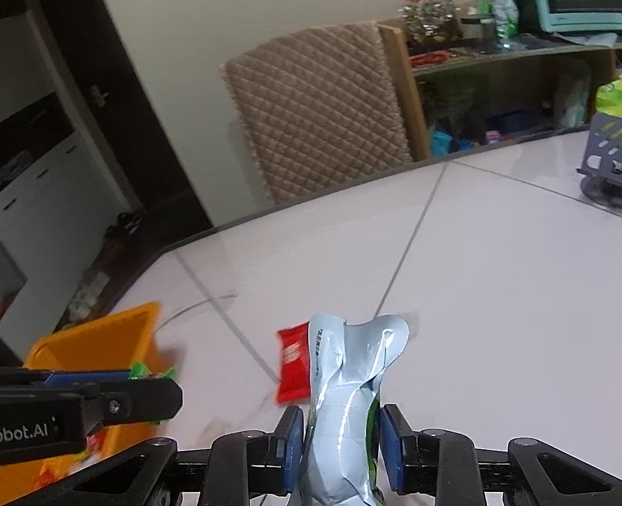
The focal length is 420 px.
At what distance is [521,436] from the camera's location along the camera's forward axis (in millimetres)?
238

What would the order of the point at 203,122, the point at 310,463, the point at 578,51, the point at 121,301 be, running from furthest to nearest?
the point at 203,122 > the point at 578,51 > the point at 121,301 > the point at 310,463

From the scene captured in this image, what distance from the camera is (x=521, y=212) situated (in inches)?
17.19

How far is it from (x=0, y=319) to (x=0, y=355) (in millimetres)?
183

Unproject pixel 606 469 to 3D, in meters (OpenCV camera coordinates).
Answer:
(0.190, 0.133, 0.192)

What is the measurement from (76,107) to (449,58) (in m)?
2.81

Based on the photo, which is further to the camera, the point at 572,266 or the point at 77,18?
the point at 77,18

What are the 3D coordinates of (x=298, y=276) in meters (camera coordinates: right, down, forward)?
(-0.014, 0.027, 0.473)

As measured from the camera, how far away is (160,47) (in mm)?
1208

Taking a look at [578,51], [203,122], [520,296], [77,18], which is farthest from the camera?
[77,18]

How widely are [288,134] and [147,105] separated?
2.12 metres

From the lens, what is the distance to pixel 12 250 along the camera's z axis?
189.9cm

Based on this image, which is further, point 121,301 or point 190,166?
point 190,166

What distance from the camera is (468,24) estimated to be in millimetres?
926

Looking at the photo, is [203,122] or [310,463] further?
[203,122]

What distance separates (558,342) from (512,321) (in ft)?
0.15

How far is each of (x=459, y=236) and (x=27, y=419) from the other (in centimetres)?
42.6

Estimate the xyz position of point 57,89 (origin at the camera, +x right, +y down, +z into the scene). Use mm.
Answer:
(-1892, -1287, 2559)

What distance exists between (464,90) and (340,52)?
0.49 metres

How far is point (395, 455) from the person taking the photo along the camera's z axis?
0.321 feet

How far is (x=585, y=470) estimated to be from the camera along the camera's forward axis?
0.06 meters

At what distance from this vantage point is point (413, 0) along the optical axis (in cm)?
102.3

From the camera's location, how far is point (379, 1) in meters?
1.11
